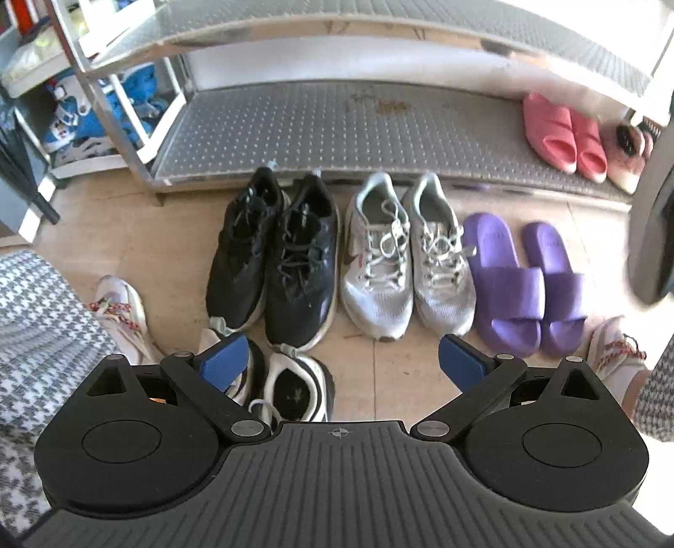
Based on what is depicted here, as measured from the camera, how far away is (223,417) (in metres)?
0.064

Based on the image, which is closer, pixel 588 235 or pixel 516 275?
pixel 516 275

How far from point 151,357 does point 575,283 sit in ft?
1.972

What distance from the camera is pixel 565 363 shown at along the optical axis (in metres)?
0.080

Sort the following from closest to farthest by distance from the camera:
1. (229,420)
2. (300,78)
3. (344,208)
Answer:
(229,420) < (344,208) < (300,78)

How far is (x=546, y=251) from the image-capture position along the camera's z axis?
459mm

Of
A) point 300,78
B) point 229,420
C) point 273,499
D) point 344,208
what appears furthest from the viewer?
point 300,78

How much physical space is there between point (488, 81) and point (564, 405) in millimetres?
768

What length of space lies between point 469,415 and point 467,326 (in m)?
0.355

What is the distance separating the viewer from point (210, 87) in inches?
24.11

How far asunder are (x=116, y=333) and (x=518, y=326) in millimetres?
536

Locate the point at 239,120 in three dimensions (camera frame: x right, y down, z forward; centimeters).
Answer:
(-20.1, -28.4, 55.4)

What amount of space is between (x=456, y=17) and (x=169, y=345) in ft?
1.983

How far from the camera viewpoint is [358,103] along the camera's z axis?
0.575 m

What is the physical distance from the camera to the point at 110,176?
0.566 meters

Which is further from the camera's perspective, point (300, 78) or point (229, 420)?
point (300, 78)

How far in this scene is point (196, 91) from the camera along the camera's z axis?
1.997 feet

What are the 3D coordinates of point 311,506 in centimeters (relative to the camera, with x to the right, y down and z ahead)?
(-0.5, 4.0, 4.0)

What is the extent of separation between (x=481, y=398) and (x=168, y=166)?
1.976ft

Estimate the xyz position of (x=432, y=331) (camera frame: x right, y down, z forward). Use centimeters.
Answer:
(12.1, 8.9, 40.0)

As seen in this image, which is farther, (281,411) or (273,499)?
(281,411)

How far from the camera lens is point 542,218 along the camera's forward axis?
522 millimetres

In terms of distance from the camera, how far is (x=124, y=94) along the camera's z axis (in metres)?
0.380
